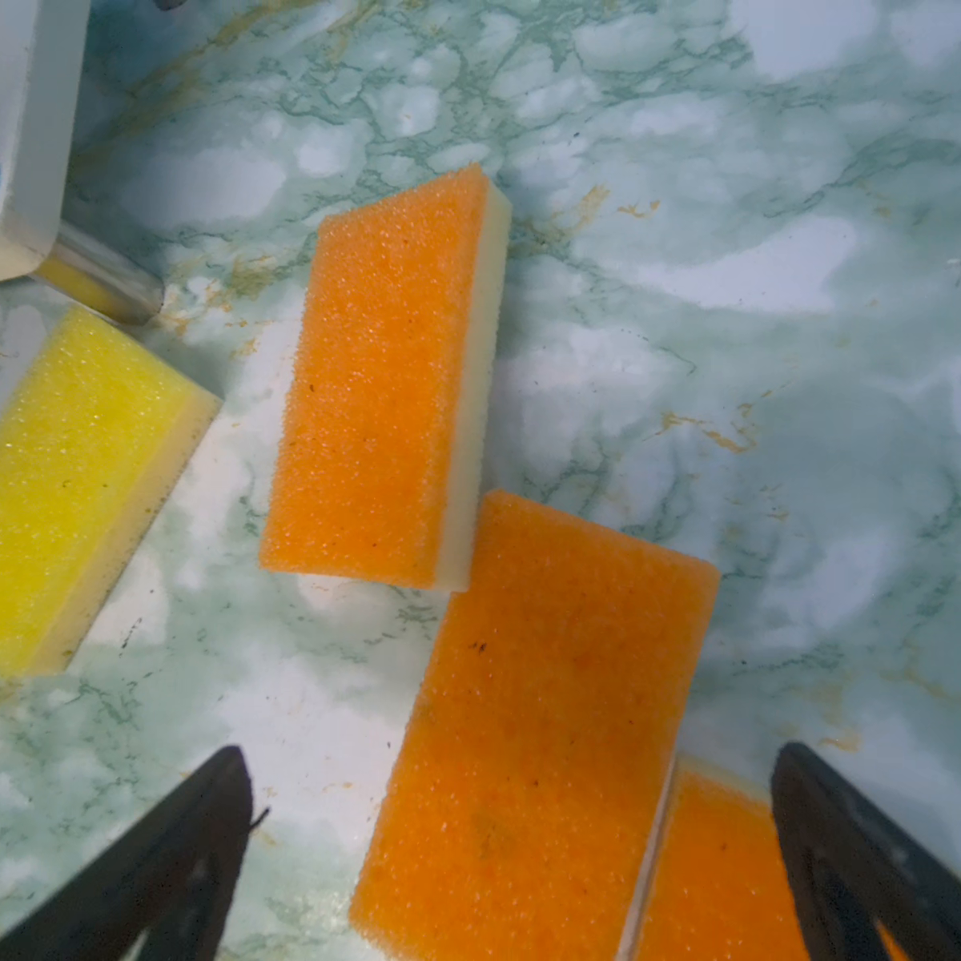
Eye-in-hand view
<question>How far to the left or right of where the gripper is pointing is the orange sponge in cm? Leave out the unit. Use signs: + is right.</question>
<answer>+1.1</answer>
<question>By how much should the gripper move forward to bring its tips level with the orange sponge in cm? Leave out the unit.</question>
<answer>3.5</answer>
